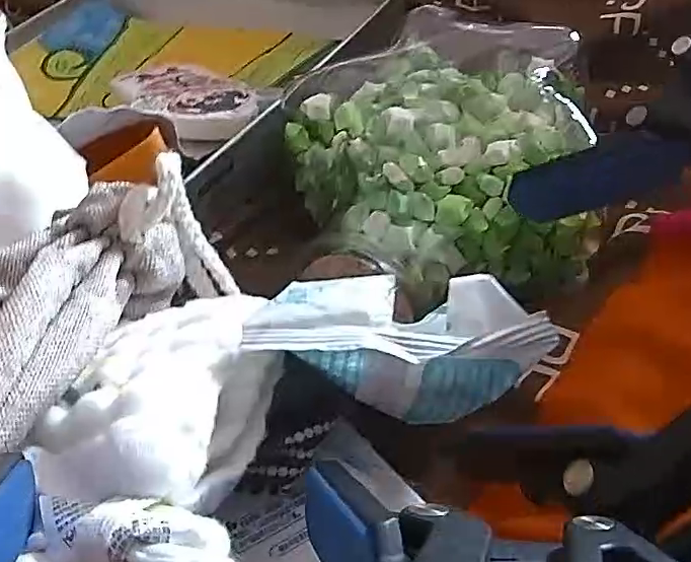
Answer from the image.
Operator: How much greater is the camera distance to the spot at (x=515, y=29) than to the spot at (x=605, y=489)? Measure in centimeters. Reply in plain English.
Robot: Estimated 18.5 cm.
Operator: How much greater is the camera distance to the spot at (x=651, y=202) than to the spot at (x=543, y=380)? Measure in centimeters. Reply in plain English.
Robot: Estimated 6.7 cm.
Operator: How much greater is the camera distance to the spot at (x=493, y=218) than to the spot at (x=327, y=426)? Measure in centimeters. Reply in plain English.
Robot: Estimated 8.0 cm.
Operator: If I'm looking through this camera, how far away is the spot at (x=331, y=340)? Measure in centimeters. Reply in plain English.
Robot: The spot at (x=331, y=340) sits about 17.8 cm away.
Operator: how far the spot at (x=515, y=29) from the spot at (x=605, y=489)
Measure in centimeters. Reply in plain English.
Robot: Straight line: 24.1 cm.
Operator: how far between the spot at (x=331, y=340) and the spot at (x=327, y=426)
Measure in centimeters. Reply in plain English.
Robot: Best guess: 3.6 cm.
